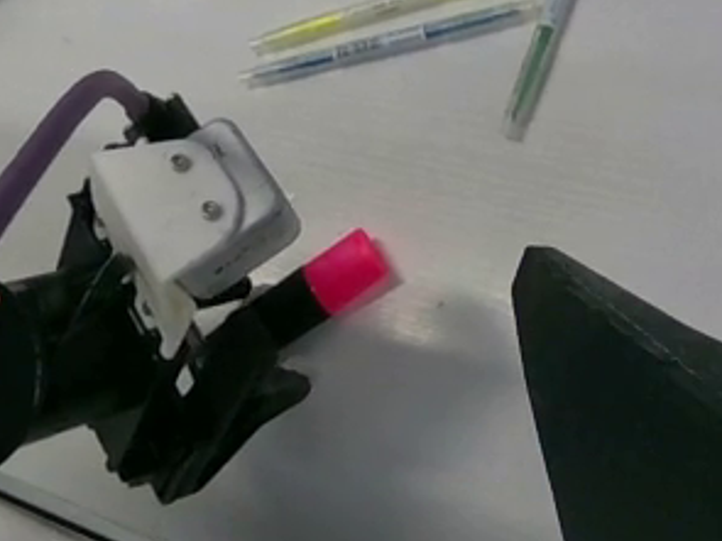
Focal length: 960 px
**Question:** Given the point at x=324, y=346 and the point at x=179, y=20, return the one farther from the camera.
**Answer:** The point at x=179, y=20

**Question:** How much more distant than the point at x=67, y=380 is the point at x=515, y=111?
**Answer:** 113 mm

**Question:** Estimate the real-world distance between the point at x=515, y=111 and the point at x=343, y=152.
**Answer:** 84 mm

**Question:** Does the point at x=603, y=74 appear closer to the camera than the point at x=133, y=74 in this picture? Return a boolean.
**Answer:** True

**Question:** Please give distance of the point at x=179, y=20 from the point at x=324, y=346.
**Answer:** 206 mm

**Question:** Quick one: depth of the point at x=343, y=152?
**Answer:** 460 mm

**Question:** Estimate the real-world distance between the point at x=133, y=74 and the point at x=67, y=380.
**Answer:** 252 mm

